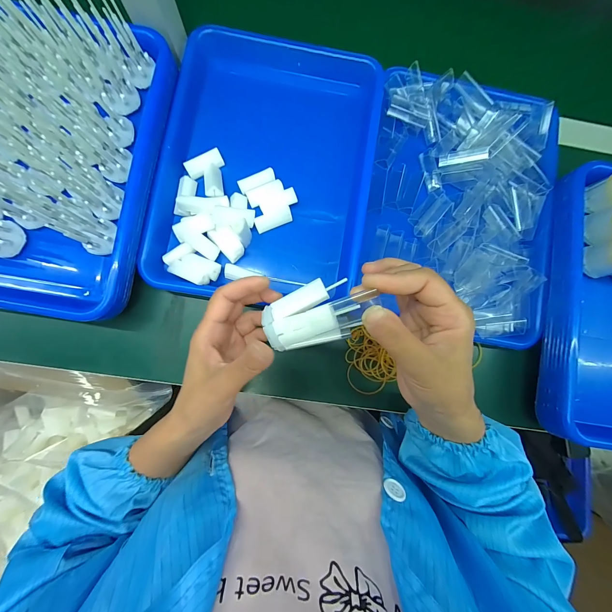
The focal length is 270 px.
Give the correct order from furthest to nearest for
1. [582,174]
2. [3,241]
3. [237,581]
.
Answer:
[582,174] → [3,241] → [237,581]

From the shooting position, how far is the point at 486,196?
342mm

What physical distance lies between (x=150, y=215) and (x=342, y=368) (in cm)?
29.0

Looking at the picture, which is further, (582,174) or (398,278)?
(582,174)

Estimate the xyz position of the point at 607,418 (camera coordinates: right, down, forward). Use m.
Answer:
(0.367, 0.137, 0.332)

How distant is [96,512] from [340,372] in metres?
0.27

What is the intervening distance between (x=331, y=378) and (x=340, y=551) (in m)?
0.17

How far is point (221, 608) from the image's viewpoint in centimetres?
16.1

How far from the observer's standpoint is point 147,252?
1.025ft

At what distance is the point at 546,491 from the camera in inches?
23.59

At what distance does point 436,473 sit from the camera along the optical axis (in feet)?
0.90

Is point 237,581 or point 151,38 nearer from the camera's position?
point 237,581

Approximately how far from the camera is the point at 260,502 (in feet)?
0.70

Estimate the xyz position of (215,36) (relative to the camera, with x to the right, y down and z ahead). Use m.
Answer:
(-0.111, -0.330, 0.335)

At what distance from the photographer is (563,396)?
0.30 metres

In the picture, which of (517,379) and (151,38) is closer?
(151,38)

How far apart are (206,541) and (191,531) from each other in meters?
0.01

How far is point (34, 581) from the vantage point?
206 millimetres

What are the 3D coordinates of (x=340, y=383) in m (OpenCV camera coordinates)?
(0.043, 0.097, 0.342)

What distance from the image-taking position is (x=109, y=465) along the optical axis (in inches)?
10.09

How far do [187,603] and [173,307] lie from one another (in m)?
0.26

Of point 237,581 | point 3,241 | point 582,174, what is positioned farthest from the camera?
point 582,174

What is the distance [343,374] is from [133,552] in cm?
24.1
